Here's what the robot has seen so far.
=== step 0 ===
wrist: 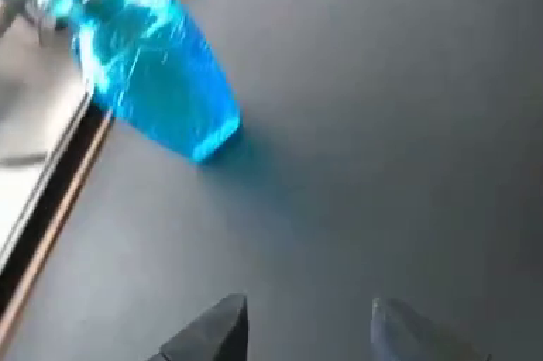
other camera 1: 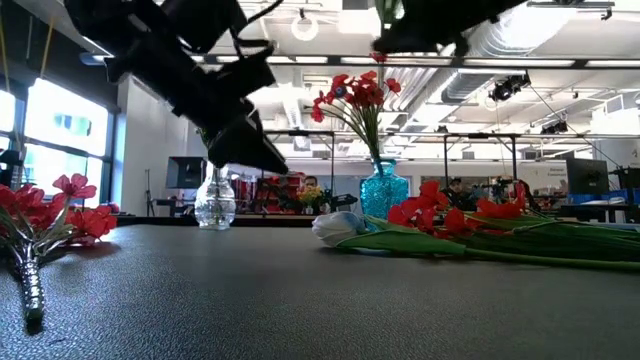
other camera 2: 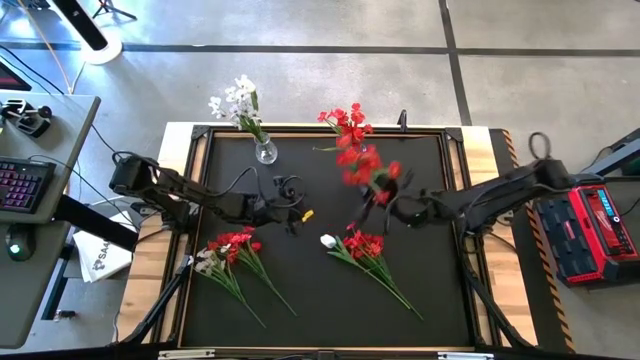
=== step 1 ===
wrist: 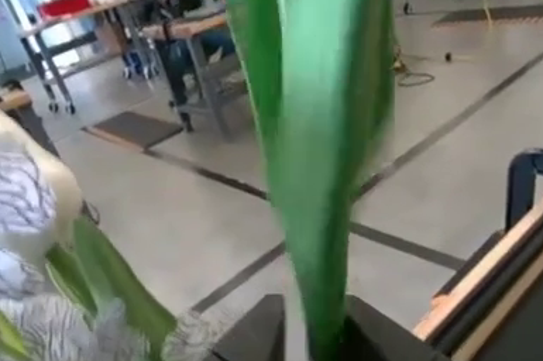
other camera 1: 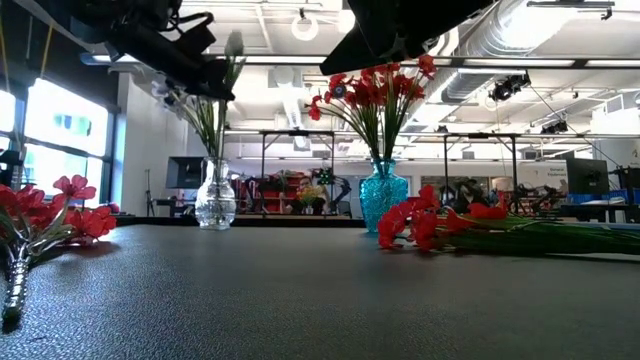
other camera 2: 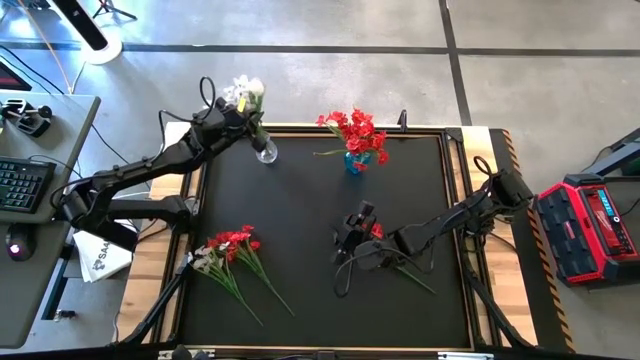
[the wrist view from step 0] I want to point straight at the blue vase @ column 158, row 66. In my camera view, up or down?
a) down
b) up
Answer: b)
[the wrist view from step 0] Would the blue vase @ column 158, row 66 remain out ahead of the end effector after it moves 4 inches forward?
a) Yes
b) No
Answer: a)
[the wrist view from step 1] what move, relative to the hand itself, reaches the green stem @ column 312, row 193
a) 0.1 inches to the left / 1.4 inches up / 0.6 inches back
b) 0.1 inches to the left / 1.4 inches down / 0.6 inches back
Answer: a)
